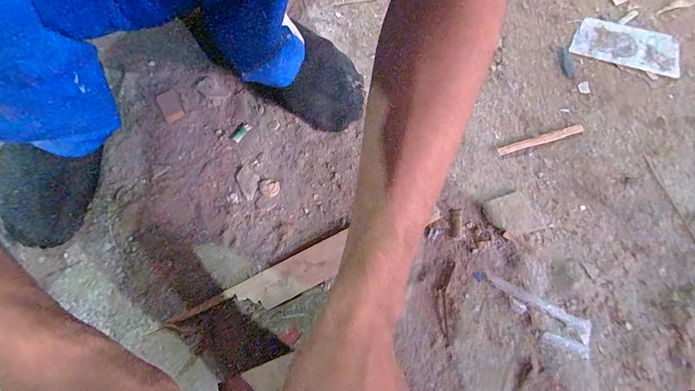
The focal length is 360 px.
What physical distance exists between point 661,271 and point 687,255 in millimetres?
36

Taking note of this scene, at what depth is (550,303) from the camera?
371mm

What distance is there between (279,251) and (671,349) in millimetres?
414

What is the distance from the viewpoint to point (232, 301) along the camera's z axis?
356 mm

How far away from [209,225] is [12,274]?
180 mm

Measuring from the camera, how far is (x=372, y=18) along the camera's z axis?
1.630ft

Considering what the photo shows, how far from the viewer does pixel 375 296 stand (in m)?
0.210

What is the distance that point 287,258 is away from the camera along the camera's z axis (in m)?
0.375

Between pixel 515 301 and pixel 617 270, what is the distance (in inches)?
5.09

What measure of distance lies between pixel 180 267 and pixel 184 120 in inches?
7.07

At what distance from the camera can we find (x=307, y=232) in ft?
1.273

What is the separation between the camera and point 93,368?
19.5 centimetres

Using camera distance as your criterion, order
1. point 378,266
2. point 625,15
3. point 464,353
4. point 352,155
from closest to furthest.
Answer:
point 378,266 → point 464,353 → point 352,155 → point 625,15

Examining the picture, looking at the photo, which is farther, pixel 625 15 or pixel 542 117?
pixel 625 15

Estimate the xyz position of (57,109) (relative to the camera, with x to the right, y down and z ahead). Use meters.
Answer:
(-0.270, -0.080, 0.333)

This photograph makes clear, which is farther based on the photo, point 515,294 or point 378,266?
point 515,294

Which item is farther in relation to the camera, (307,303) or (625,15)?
(625,15)

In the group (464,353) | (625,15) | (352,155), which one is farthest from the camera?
(625,15)

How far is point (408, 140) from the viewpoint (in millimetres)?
209

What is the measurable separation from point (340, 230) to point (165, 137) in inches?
9.39

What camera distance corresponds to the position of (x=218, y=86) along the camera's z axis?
1.485ft

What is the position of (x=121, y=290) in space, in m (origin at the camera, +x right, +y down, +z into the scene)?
(-0.230, 0.097, 0.363)

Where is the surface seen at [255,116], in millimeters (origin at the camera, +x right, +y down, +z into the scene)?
(-113, -97, 437)
